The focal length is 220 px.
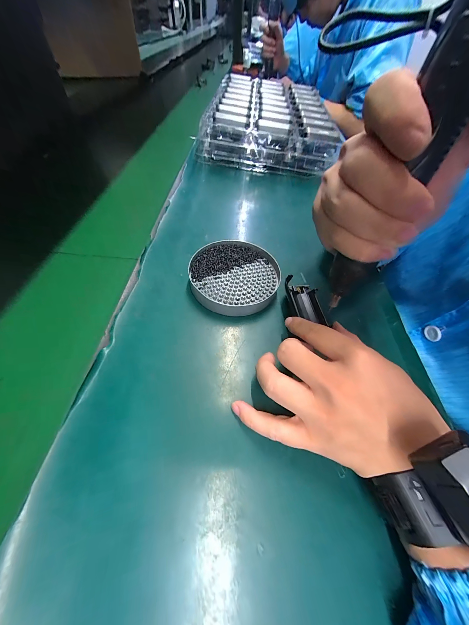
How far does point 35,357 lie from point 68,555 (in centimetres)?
17.4

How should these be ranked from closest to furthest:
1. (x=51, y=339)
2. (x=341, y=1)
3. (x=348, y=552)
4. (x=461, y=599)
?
(x=461, y=599)
(x=348, y=552)
(x=51, y=339)
(x=341, y=1)

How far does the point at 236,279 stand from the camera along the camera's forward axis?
0.911 ft

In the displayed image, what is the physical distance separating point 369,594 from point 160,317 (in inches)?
10.82

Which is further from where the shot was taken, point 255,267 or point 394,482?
point 255,267

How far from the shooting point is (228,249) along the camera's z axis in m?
0.303

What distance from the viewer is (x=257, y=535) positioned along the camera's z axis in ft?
0.497

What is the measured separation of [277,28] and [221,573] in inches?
51.93

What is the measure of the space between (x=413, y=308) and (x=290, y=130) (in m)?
0.402

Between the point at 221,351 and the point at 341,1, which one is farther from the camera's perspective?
the point at 341,1

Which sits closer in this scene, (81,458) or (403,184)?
(403,184)

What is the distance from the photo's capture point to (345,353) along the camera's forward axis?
15.6cm

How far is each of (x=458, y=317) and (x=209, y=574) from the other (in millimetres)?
317

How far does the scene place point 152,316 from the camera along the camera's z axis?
0.252 metres

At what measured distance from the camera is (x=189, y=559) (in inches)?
5.66

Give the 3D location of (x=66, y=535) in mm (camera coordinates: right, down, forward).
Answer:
(-108, 143, 140)

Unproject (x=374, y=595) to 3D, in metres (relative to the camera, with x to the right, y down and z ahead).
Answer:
(0.092, 0.187, 0.144)

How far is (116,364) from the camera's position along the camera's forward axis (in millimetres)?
215

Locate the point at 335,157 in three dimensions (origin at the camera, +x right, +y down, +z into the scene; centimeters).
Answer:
(20.9, -32.0, 45.0)

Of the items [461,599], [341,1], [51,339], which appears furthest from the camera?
[341,1]

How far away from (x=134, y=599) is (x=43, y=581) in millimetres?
54

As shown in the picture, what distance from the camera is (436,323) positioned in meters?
0.263

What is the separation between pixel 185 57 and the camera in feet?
4.042
